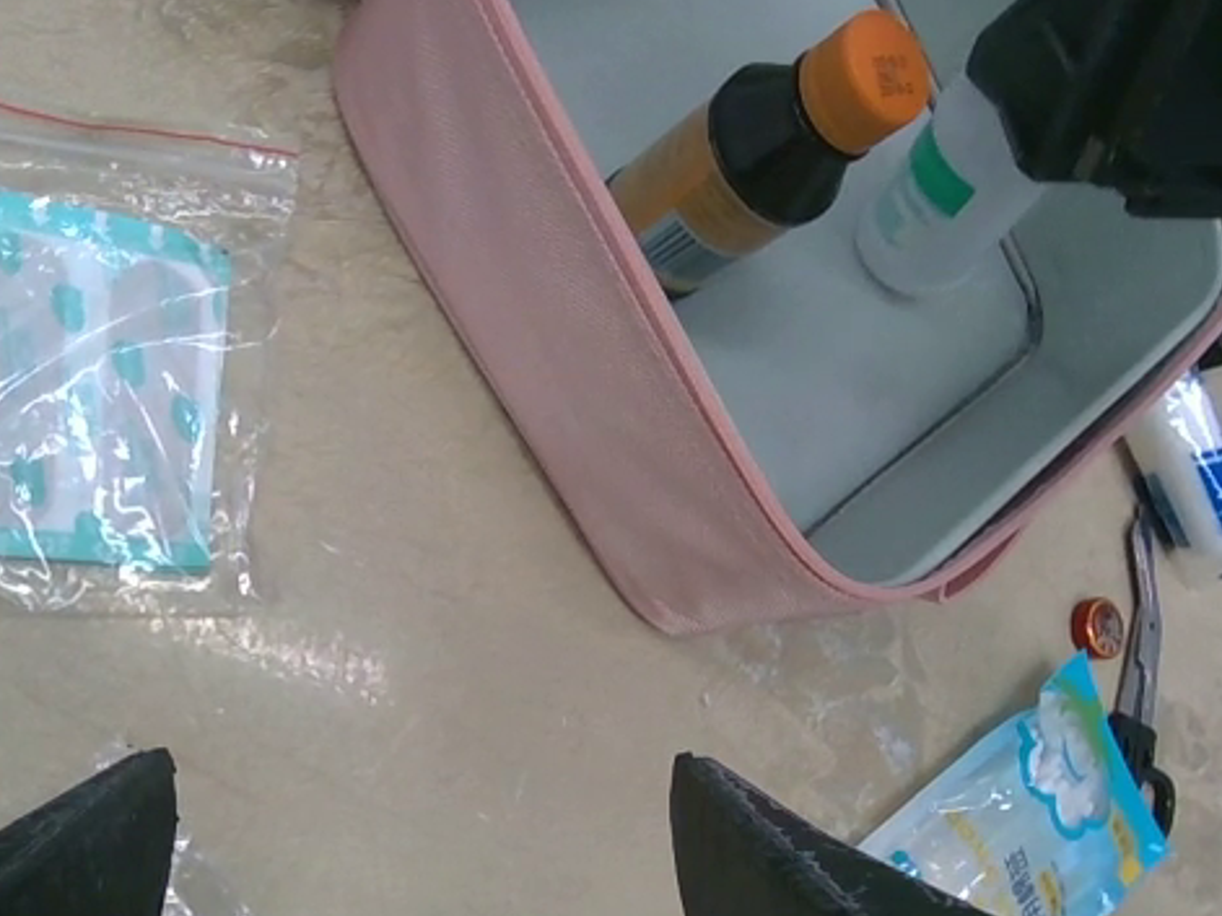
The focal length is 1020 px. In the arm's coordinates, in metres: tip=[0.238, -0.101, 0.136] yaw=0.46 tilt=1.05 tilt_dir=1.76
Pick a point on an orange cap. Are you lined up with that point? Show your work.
Orange cap: at (865, 84)
Spot straight below the gripper: (231, 771)
Gap right in the image ≈ 0.117 m
Gap up in the image ≈ 0.161 m
Image right, in the arm's axes = (cos(yaw), sin(yaw)) = (cos(0.46), sin(0.46)) = (0.896, 0.444)
Image up, in the arm's axes = (-sin(yaw), cos(yaw)) = (-0.444, 0.896)
Move = gap right × image right + gap up × image up = 0.117 × (0.896, 0.444) + 0.161 × (-0.444, 0.896) = (0.033, 0.196) m
Goal = tip + move = (0.238, -0.101) + (0.033, 0.196) = (0.271, 0.095) m
Length of the move = √(0.033² + 0.196²) = 0.199 m
Lined up (within 0.02 m)? 0.199 ≥ 0.02, so no
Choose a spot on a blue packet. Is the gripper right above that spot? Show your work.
Blue packet: at (1033, 829)
Spot straight below the gripper: (231, 771)
Gap right in the image ≈ 0.290 m
Gap up in the image ≈ -0.021 m
Image right, in the arm's axes = (cos(yaw), sin(yaw)) = (cos(0.46), sin(0.46)) = (0.896, 0.444)
Image up, in the arm's axes = (-sin(yaw), cos(yaw)) = (-0.444, 0.896)
Move = gap right × image right + gap up × image up = 0.290 × (0.896, 0.444) + (-0.021) × (-0.444, 0.896) = (0.269, 0.110) m
Goal = tip + move = (0.238, -0.101) + (0.269, 0.110) = (0.507, 0.009) m
Length of the move = √(0.269² + 0.110²) = 0.291 m
Lined up (within 0.02 m)? 0.291 ≥ 0.02, so no
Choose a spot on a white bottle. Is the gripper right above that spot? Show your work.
White bottle: at (958, 193)
Spot straight below the gripper: (231, 771)
Gap right in the image ≈ 0.209 m
Gap up in the image ≈ 0.183 m
Image right, in the arm's axes = (cos(yaw), sin(yaw)) = (cos(0.46), sin(0.46)) = (0.896, 0.444)
Image up, in the arm's axes = (-sin(yaw), cos(yaw)) = (-0.444, 0.896)
Move = gap right × image right + gap up × image up = 0.209 × (0.896, 0.444) + 0.183 × (-0.444, 0.896) = (0.106, 0.257) m
Goal = tip + move = (0.238, -0.101) + (0.106, 0.257) = (0.344, 0.156) m
Length of the move = √(0.106² + 0.257²) = 0.278 m
Lined up (within 0.02 m)? 0.278 ≥ 0.02, so no
